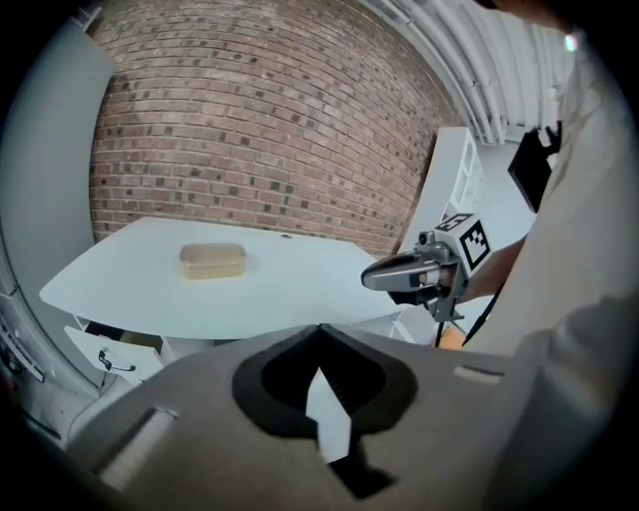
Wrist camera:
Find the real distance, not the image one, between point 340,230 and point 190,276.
around 85.3 cm
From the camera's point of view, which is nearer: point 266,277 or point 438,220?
point 266,277
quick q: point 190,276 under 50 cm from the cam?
yep
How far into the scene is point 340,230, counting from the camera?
around 98.6 cm
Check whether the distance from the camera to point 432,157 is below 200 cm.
yep
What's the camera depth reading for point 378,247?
around 123.0 cm
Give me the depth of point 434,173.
around 97.4 cm
